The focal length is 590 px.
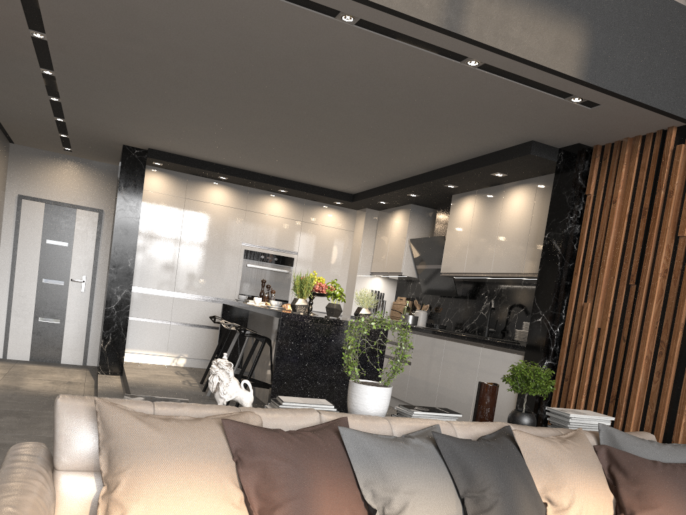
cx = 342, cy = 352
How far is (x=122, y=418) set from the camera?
192 centimetres

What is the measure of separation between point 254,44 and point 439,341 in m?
3.20

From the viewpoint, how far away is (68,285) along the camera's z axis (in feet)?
24.8

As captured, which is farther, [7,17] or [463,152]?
[463,152]

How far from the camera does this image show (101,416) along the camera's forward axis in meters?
1.94

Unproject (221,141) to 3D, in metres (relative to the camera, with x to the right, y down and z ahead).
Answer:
(-1.17, -2.02, 5.62)

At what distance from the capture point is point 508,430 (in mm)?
2676

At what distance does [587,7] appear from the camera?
3.12 metres

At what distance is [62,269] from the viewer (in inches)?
296

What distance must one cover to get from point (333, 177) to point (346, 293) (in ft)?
5.92

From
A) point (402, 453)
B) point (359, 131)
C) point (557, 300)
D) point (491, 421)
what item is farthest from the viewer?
point (359, 131)

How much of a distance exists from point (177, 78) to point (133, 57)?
0.34 metres

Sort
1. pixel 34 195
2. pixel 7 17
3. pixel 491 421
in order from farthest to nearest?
pixel 34 195 → pixel 7 17 → pixel 491 421

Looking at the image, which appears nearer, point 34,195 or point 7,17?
point 7,17

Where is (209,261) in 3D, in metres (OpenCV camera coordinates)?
(-1.64, -1.12, 7.18)

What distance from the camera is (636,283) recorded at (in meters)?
3.79

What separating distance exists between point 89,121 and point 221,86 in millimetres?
2190

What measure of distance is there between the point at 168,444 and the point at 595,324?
3.19m

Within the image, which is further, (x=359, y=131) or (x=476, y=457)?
(x=359, y=131)

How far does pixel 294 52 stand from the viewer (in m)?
3.35

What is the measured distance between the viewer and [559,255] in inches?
168

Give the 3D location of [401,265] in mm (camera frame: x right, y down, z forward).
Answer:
(691, -1034, 6909)

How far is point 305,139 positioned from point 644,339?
3.19m
